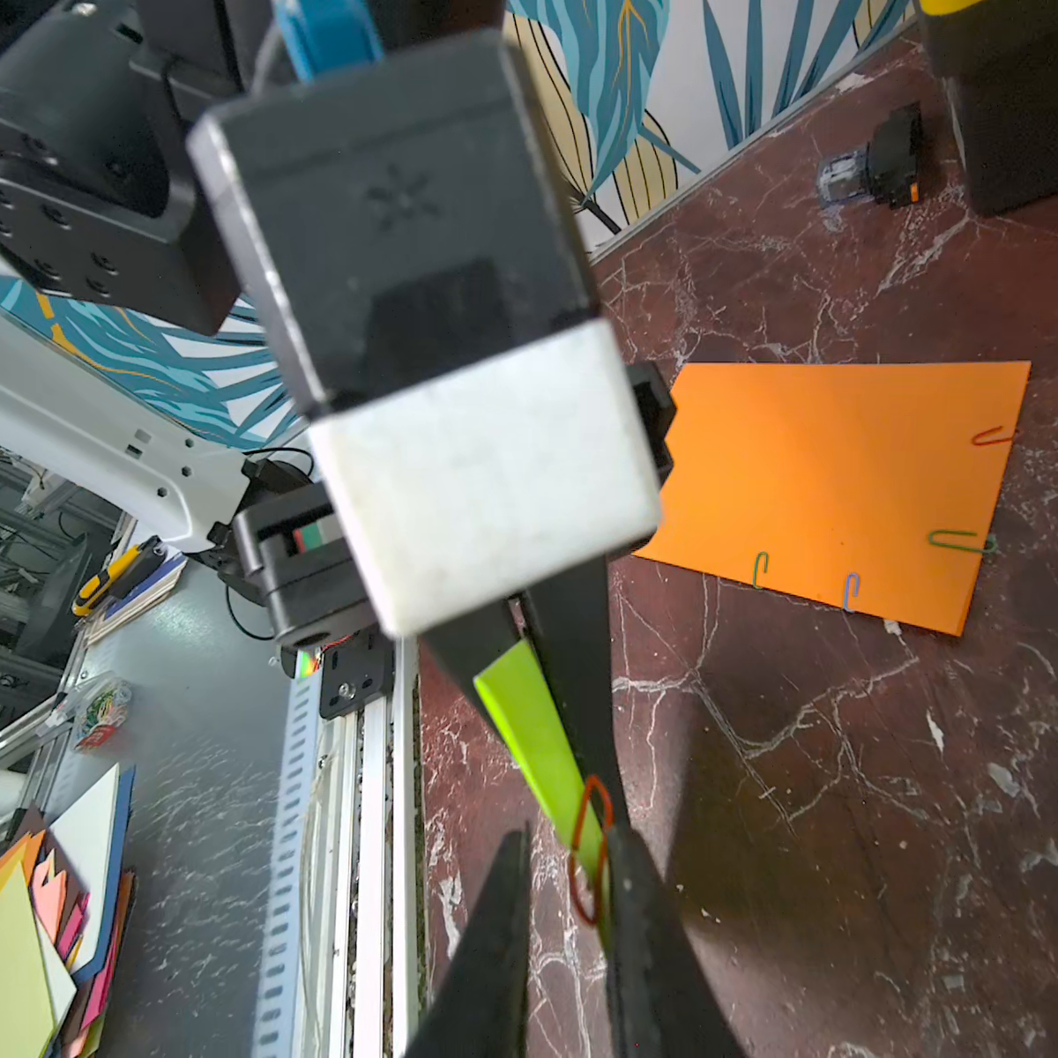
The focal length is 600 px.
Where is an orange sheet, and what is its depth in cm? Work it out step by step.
Pixel: (834, 479)
Endpoints: (804, 597), (854, 364)
Size in pixels = sqrt((854 - 804)^2 + (597 - 364)^2) = 238 px
True size ≈ 14.7 cm
Depth = focal length * true size / size in pixels = 600 * 14.7 / 238 = 37.1 cm
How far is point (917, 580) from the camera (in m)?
0.296
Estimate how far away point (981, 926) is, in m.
0.231
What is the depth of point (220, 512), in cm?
39.3
